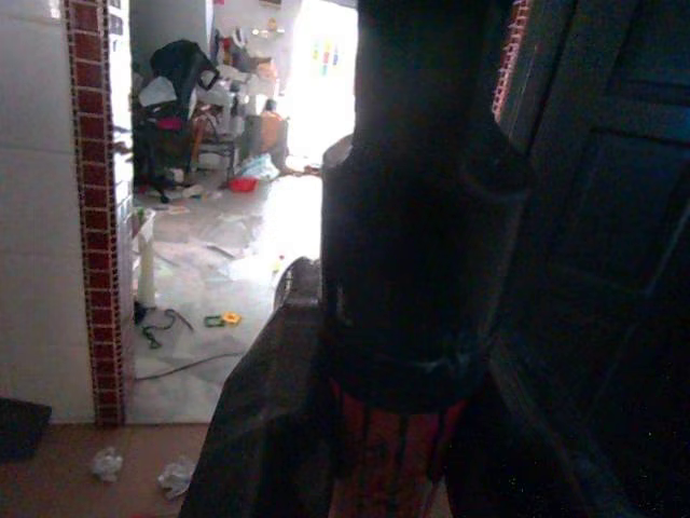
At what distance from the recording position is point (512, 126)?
1.040 meters

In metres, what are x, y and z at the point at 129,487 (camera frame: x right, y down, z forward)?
(-0.489, 0.520, 0.990)

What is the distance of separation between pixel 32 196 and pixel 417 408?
3.430ft

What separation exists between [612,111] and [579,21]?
206 millimetres

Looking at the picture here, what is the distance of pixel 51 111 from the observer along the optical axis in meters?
0.822

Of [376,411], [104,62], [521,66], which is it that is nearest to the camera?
[376,411]

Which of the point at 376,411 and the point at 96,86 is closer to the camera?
the point at 376,411

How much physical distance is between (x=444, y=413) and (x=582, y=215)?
1.102 meters

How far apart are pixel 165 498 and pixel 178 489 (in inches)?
1.17

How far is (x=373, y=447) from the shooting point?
0.065m

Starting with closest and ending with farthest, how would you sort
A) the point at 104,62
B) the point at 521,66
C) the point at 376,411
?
the point at 376,411 < the point at 104,62 < the point at 521,66

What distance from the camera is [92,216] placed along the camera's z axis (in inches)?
35.74

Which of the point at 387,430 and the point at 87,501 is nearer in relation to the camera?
the point at 387,430

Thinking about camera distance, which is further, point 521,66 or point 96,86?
point 521,66

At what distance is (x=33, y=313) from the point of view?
38.53 inches

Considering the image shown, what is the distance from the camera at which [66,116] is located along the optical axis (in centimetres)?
82.8

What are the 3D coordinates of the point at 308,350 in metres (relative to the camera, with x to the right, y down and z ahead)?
(-0.006, 0.014, 0.065)

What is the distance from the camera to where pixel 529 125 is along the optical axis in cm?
102.6

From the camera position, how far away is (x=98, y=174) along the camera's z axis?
0.877 meters

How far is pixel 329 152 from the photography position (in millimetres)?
69

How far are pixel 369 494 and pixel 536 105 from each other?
1107mm

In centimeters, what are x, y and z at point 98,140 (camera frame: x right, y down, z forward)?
(-48.2, -22.6, 85.3)

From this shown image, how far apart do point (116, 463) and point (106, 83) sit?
2.760ft
